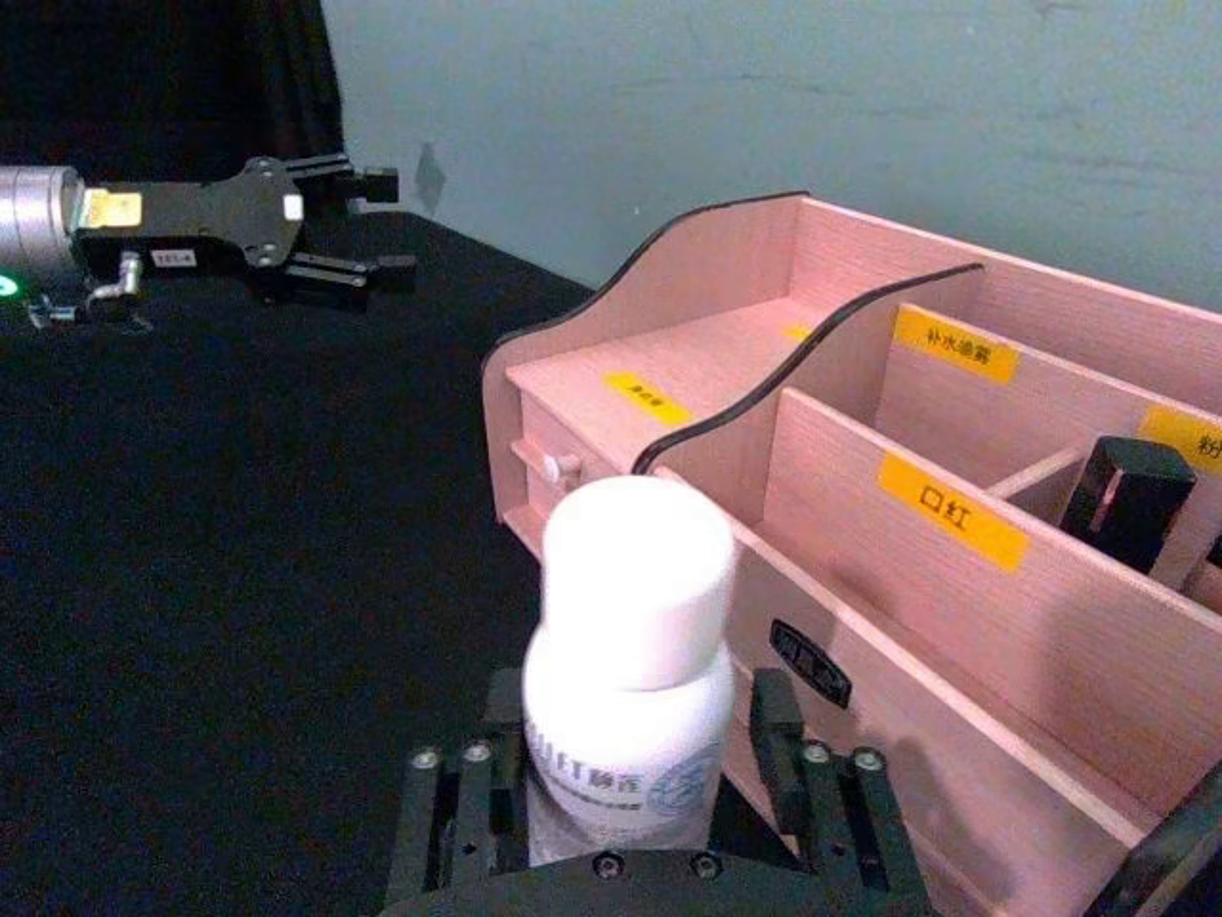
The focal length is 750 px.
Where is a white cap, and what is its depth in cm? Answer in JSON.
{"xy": [638, 549], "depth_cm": 12.3}
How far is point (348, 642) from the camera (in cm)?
30.9
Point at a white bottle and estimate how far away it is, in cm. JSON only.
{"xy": [625, 673], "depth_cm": 12.6}
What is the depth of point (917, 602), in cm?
24.6
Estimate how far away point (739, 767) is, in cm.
25.3
